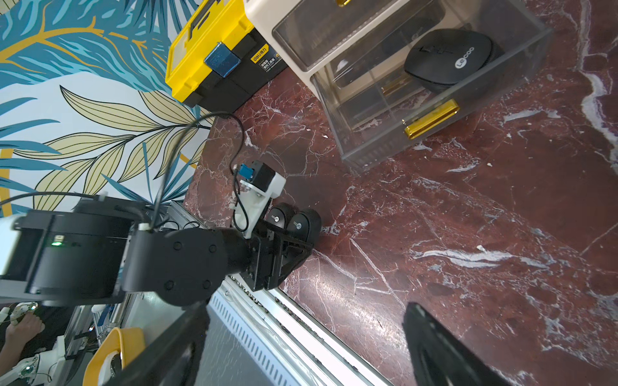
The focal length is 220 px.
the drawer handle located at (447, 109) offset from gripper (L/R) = Right 13 cm
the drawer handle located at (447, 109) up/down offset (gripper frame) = Up 6 cm
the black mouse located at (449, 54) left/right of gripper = Right
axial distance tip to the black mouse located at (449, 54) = 20 cm
